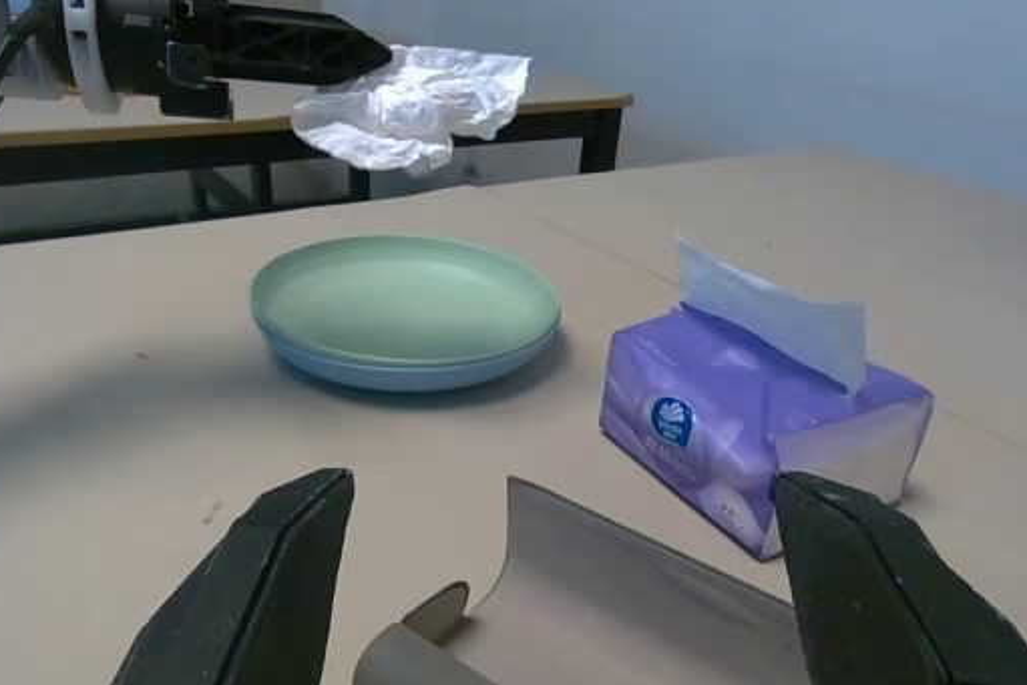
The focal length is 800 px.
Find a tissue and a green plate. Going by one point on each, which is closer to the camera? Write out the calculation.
Tissue: pixel (394, 117), depth ≈ 33.5 cm
Green plate: pixel (380, 300), depth ≈ 52.2 cm
Depths: 33.5 < 52.2
Closer: tissue
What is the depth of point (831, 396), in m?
0.330
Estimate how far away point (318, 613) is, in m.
0.106
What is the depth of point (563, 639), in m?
0.286
